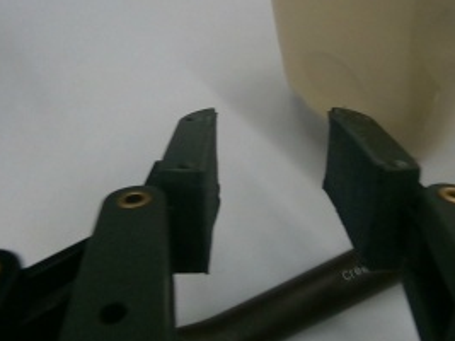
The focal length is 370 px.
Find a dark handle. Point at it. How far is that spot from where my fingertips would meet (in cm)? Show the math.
Where the fingertips would meet: pixel (275, 169), depth ≈ 11.2 cm
Dark handle: pixel (287, 302), depth ≈ 13.6 cm
Forward = object depth − fingertip depth = 13.6 − 11.2 = 2.4 cm
Right of the fingertips ≈ 0.6 cm
Down from the fingertips ≈ 5.0 cm
Distance = √(forward² + right² + down²) = √(2.4² + 0.6² + 5.0²) = 5.6 cm
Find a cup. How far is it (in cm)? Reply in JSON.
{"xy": [397, 28], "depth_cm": 10.2}
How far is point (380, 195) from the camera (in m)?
0.077
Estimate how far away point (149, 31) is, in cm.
24.8
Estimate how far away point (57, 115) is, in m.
0.226
